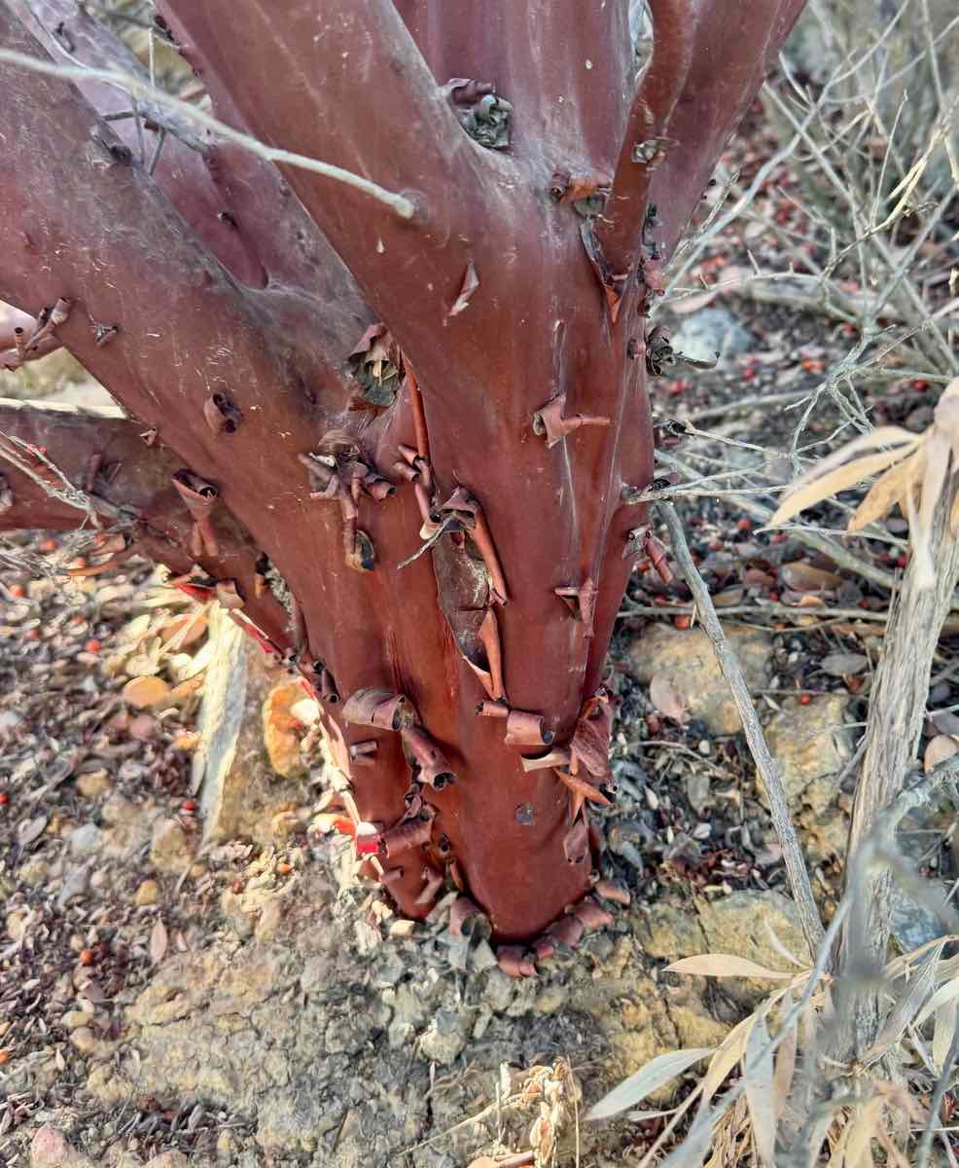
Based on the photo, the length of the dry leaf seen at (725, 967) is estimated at 57 mm.
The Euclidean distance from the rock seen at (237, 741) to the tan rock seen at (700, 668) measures 324 mm.
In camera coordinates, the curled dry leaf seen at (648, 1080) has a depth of 586 mm.
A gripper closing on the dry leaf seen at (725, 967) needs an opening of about 11 mm.
